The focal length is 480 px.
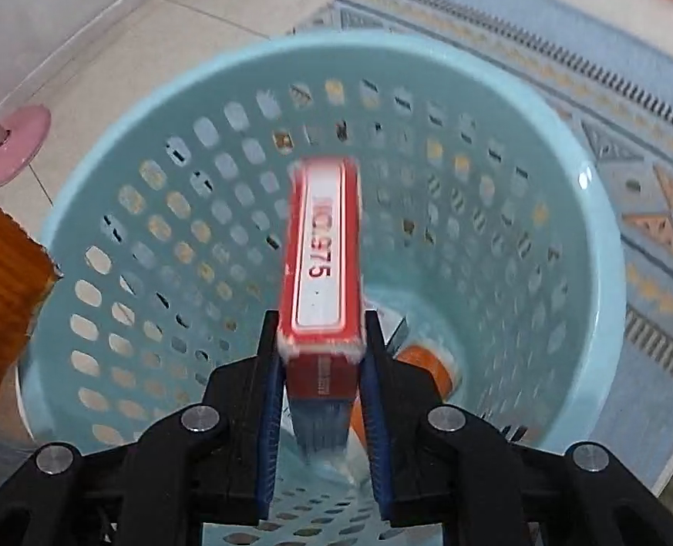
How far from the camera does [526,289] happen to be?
23.5 cm

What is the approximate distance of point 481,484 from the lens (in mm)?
65

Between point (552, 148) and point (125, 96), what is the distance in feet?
4.679

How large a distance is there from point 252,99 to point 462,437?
0.238m

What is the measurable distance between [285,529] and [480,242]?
198 millimetres

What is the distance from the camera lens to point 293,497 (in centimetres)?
25.7

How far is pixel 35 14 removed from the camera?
4.168ft

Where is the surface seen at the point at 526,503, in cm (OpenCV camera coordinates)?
(3.2, 3.9, 6.8)

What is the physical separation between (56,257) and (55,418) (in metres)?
0.088

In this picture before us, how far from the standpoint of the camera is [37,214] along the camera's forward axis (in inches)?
45.85

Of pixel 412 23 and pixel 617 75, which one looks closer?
pixel 617 75

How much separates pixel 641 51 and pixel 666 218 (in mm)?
269

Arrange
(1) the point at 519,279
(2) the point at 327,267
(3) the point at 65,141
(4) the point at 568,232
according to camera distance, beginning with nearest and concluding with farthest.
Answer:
1. (2) the point at 327,267
2. (4) the point at 568,232
3. (1) the point at 519,279
4. (3) the point at 65,141

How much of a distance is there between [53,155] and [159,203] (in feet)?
4.213

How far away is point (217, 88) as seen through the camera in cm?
25.0

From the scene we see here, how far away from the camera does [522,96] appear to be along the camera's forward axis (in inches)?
7.42

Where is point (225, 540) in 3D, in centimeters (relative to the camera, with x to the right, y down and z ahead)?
(-4.1, 10.4, 15.9)

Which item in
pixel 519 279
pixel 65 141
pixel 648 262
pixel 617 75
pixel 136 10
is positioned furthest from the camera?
pixel 136 10

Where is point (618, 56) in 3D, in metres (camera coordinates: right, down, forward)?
(0.380, -0.274, 0.502)

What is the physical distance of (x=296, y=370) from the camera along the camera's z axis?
0.104m

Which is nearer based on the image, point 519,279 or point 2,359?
point 2,359

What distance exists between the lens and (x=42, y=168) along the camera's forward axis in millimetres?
1244

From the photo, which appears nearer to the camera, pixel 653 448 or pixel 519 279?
pixel 519 279
